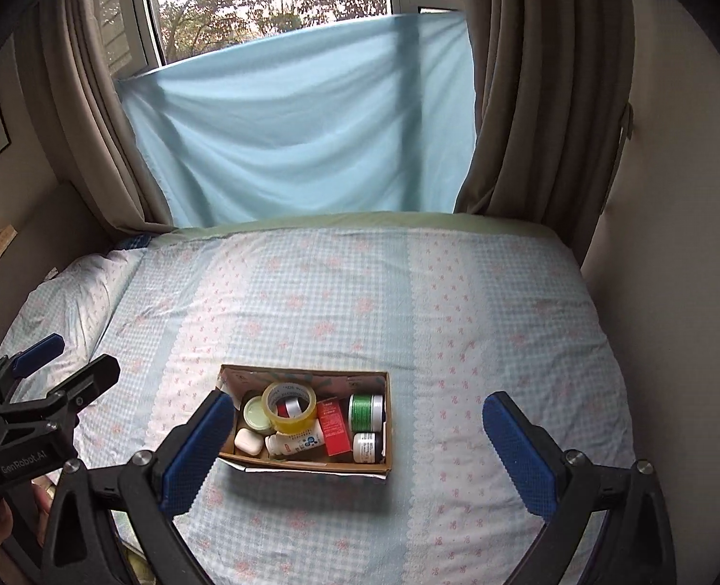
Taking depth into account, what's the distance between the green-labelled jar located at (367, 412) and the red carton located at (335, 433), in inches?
Best guess: 2.8 inches.
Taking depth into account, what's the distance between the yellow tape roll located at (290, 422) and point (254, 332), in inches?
Best guess: 11.5 inches.
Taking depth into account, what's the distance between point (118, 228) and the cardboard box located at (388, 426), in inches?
Best guess: 50.0 inches.
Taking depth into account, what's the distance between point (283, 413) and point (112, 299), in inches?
Best guess: 31.8 inches.
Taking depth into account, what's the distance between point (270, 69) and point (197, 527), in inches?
Best guess: 49.5 inches.
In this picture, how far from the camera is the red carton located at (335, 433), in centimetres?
The camera is 46.6 centimetres from the red carton located at (335, 433).
